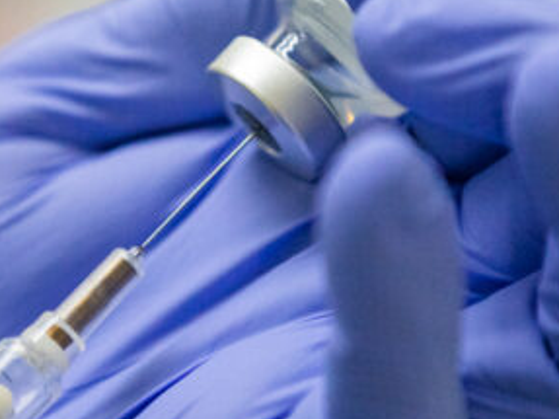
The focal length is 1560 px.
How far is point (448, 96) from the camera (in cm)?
17.1
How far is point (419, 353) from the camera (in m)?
0.159
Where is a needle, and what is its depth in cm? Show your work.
Position in the image: (193, 195)
Opposite edges: (137, 254), (252, 135)
Apparent span = √((252 − 137)² + (254 − 135)²) = 165 px
Physical span ≈ 2.1 cm
Distance from the camera = focal length × physical span / apparent span = 1560 × 2.1 / 165 = 19.9 cm
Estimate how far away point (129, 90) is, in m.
0.225
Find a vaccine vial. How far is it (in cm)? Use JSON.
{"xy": [322, 24], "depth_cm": 19.1}
